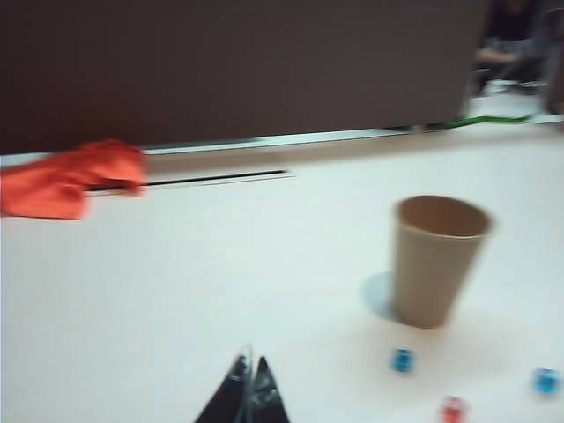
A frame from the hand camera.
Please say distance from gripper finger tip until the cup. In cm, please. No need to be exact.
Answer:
23
